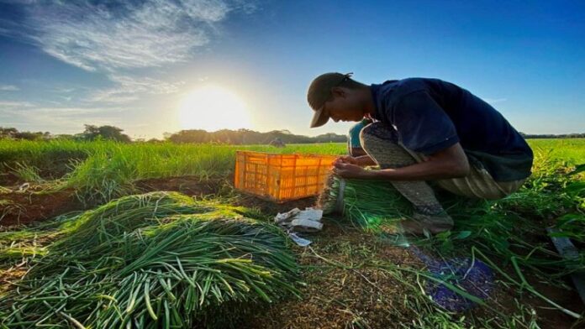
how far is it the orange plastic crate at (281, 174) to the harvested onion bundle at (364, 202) 0.59 m
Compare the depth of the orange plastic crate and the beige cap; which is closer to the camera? the beige cap
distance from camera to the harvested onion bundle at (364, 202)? 1.37 m
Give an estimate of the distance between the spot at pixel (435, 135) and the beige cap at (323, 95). 0.39 m
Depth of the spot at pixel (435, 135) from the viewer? 1.03 m
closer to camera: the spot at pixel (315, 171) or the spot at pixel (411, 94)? the spot at pixel (411, 94)
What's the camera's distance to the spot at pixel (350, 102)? 1.23 m
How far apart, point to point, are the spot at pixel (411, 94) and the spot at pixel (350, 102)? 0.22 m
